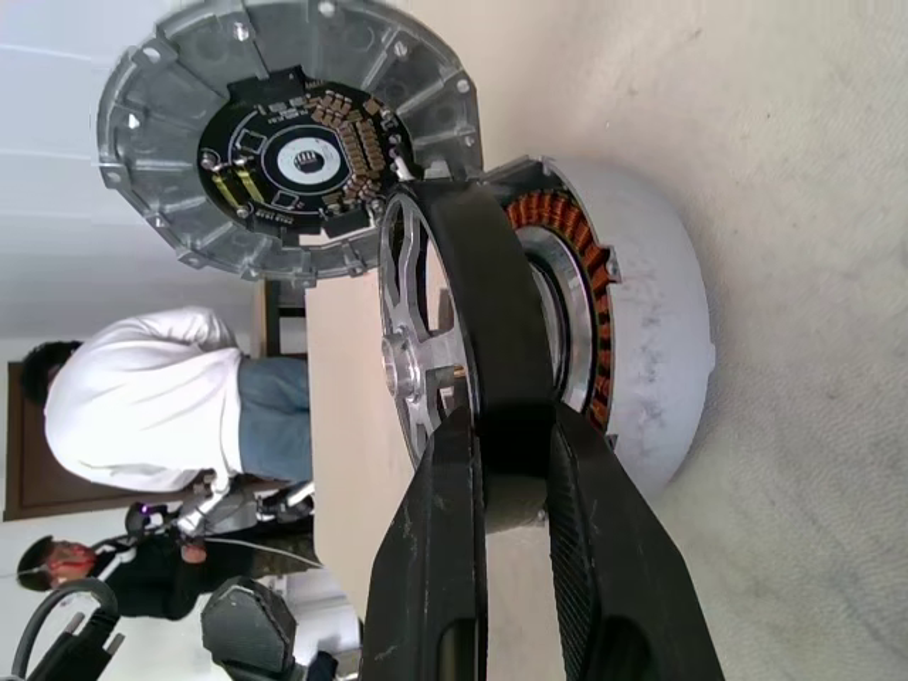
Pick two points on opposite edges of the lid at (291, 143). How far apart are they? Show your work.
True span ≈ 8.7 cm
Endpoints: (98, 143), (480, 143)
Apparent span = 480 − 98 = 382 px
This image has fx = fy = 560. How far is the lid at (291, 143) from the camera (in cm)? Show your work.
Depth = focal length × true span ÷ apparent span = 560 × 8.7 ÷ 382 = 12.8 cm
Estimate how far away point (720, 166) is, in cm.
12.3
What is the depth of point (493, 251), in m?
0.093
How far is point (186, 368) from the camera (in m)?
1.396
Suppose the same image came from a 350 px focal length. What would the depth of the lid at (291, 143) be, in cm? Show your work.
Depth = focal length × true span ÷ apparent span = 350 × 8.7 ÷ 382 = 8.0 cm
